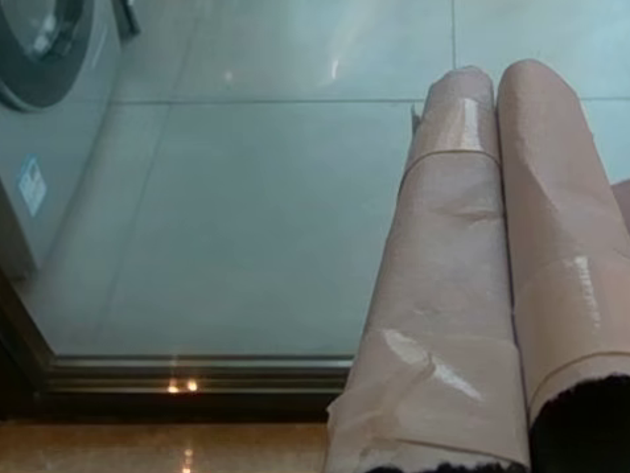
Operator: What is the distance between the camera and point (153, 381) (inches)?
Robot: about 49.8 inches
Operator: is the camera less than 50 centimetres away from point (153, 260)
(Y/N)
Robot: N
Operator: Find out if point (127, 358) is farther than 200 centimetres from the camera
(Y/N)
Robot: N
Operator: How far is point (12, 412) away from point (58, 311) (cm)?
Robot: about 17.9 centimetres
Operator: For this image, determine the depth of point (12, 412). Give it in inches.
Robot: about 50.0 inches
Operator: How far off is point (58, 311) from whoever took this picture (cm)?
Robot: about 119.8 centimetres
